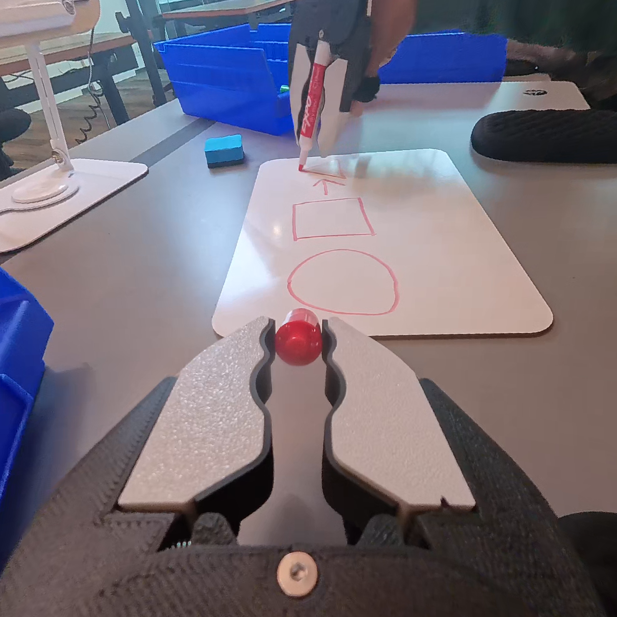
| which farther the point at (375, 403) or the point at (101, 253) | the point at (101, 253) |
| the point at (53, 56) compared to the point at (545, 444), nearer | the point at (545, 444) |
| the point at (129, 24) camera range | 77.6cm |
| 3D dist the point at (53, 56) to the point at (545, 444) | 217.3cm |
